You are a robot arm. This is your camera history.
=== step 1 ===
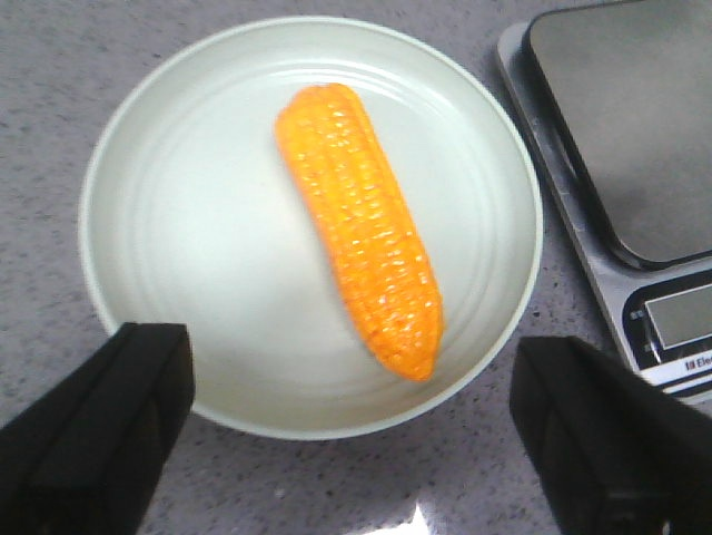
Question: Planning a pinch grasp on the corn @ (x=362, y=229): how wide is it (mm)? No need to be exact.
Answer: Looks like 38 mm.

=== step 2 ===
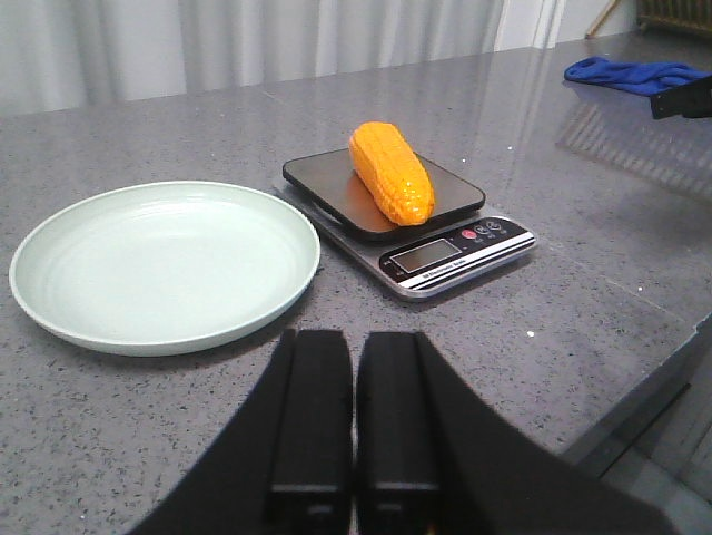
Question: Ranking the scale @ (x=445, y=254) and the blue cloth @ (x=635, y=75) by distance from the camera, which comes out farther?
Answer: The blue cloth is farther.

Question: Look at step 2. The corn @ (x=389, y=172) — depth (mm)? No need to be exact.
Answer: It's roughly 416 mm from the lens.

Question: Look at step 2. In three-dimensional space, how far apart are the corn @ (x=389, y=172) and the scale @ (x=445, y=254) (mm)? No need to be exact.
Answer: About 76 mm apart.

